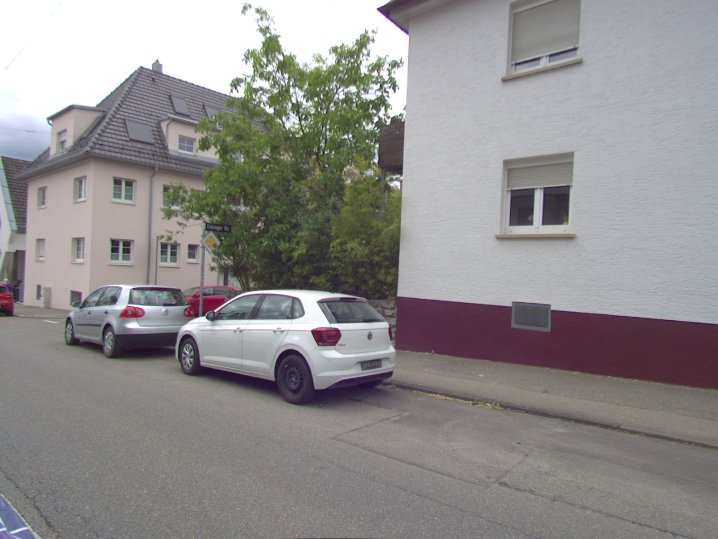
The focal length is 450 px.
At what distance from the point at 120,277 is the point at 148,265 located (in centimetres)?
146

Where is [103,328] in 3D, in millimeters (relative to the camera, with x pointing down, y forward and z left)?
(1140, 8732, 5117)

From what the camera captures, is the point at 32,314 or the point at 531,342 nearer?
the point at 531,342

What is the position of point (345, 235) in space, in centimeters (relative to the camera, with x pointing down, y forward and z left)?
(-80, 1064, 33)

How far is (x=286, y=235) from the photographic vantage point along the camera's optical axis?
1167 centimetres

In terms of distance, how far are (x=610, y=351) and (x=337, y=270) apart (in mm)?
6241

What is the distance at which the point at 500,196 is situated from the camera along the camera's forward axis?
8.57 meters

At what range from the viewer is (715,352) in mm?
6612

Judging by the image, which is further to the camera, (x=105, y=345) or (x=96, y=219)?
(x=96, y=219)

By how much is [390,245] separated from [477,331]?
2656 mm

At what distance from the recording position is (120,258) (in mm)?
21319

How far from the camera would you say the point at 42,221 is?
24.5 meters

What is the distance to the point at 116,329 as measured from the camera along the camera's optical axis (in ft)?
27.8

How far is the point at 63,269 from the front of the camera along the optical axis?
2231cm

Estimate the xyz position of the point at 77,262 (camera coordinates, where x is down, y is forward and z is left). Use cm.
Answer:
(-36, 2161, 1400)

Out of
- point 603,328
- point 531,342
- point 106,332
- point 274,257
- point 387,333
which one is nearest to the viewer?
point 387,333

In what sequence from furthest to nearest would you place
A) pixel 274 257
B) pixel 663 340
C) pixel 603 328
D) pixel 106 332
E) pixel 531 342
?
1. pixel 274 257
2. pixel 106 332
3. pixel 531 342
4. pixel 603 328
5. pixel 663 340

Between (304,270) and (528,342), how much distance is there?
582 centimetres

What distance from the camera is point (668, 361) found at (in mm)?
6927

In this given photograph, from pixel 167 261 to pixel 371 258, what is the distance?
52.7ft

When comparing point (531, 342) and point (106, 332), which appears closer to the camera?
point (531, 342)

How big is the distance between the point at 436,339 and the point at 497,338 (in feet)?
4.23

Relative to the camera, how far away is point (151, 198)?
22094mm
